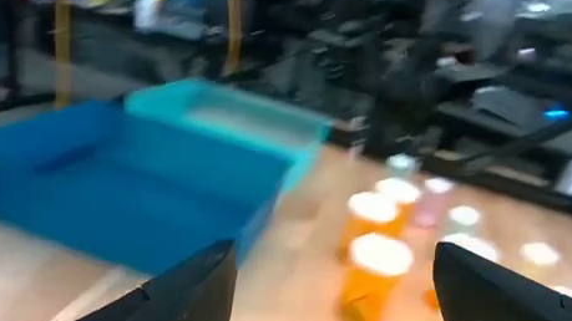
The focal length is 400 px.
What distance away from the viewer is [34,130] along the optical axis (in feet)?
1.372

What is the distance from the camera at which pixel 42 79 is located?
2.929m

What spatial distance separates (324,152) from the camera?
706 mm

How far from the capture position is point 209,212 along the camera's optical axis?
1.459 feet

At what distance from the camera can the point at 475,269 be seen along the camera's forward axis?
81 mm

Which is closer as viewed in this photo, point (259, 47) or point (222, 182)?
point (222, 182)

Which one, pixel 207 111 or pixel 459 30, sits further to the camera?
pixel 207 111

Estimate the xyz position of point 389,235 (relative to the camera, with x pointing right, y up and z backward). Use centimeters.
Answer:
(11.8, -8.6, -45.0)

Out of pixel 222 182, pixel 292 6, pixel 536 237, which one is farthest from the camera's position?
pixel 292 6

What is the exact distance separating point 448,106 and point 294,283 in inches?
33.95

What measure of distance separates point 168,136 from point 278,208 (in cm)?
15.5

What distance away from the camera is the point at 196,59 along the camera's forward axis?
7.476ft

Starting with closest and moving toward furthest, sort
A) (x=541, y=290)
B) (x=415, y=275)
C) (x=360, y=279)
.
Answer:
(x=541, y=290), (x=360, y=279), (x=415, y=275)

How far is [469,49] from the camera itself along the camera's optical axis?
50.2cm

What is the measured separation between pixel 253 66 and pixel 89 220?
2471mm

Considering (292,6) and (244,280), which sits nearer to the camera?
(244,280)

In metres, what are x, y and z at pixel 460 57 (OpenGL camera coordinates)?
(0.221, 0.130, -0.512)

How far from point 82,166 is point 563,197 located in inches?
30.75

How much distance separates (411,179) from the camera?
0.682 meters

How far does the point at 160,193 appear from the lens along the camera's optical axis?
1.506ft

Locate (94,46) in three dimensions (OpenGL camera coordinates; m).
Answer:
(-1.424, 0.842, -3.097)

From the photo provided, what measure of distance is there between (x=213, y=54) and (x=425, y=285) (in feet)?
6.635

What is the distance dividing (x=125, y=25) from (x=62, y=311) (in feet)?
6.783
